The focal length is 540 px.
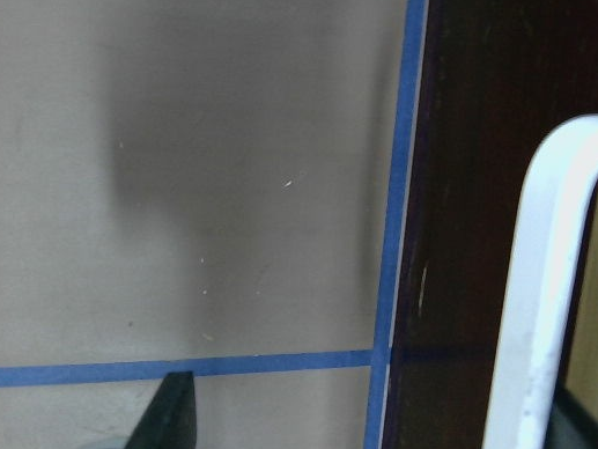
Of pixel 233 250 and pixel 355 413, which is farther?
pixel 355 413

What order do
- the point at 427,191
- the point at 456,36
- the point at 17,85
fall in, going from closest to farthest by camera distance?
the point at 17,85
the point at 456,36
the point at 427,191

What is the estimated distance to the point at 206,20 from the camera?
0.794 ft

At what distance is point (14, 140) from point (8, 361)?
0.10m

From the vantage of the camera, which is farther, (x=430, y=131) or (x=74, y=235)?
(x=430, y=131)

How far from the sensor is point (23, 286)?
0.25 metres

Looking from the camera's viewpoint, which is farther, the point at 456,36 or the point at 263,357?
the point at 263,357

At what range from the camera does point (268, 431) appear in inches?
11.62

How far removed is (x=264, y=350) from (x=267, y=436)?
0.05 metres

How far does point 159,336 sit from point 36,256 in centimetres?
6.9

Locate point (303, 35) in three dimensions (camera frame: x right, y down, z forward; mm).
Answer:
(2, -90, 254)

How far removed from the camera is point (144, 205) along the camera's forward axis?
25.3cm

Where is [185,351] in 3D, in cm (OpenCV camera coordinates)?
(-5.7, 6.4, 27.4)

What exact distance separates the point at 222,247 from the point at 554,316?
168mm

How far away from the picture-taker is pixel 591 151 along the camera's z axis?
136 mm

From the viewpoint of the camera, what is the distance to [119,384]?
0.883ft

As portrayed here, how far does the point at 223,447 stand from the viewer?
11.45 inches

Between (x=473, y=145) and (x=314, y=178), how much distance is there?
79 mm

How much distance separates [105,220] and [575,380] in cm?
20.1

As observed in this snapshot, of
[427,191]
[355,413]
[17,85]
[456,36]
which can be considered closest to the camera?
[17,85]

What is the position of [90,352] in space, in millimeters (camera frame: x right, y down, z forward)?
(-101, 62, 262)

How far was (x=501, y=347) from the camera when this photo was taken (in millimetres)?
144

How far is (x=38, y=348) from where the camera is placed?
25.6 centimetres
